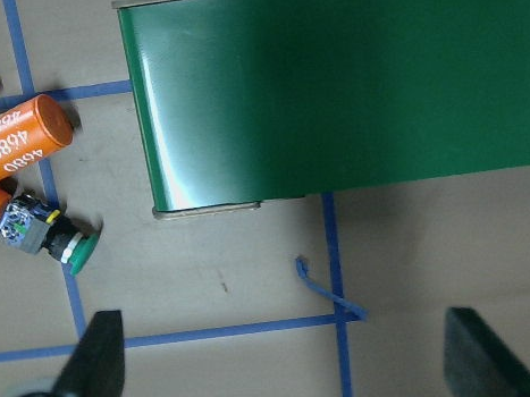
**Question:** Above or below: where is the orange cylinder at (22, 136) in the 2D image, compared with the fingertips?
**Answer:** The orange cylinder at (22, 136) appears above the fingertips in the 2D image.

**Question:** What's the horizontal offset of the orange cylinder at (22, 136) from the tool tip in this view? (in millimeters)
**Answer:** That's 181 mm to the left.

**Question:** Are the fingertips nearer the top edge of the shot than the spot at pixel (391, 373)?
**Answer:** Yes.

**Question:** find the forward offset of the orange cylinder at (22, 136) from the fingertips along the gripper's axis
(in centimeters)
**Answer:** Still 23.9 cm.

